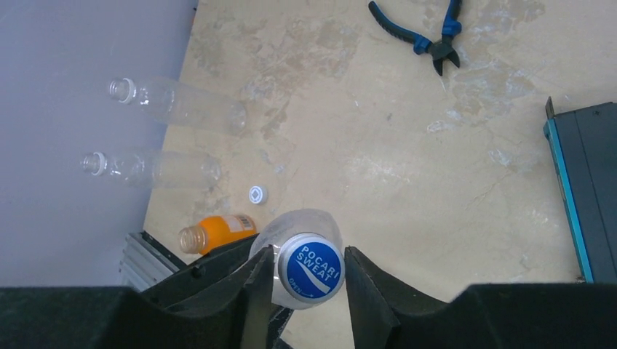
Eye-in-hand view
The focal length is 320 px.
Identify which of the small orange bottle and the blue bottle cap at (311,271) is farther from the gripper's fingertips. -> The small orange bottle.
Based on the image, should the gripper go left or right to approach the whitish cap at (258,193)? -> Left.
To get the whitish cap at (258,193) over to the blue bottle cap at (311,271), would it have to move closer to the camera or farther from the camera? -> Closer.
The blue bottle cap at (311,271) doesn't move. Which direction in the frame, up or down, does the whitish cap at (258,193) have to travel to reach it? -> Down.
